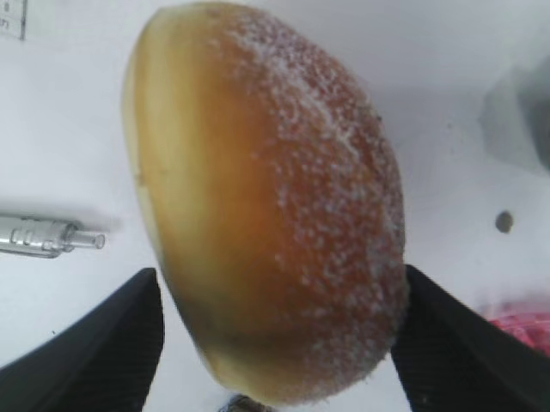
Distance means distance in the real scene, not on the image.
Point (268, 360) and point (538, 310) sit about 113mm from each other.
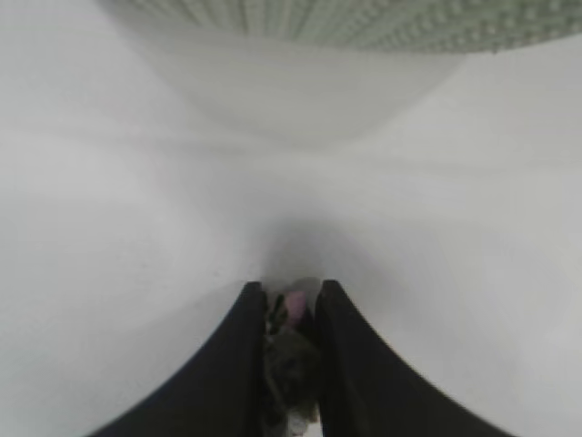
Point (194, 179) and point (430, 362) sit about 86mm from each other.
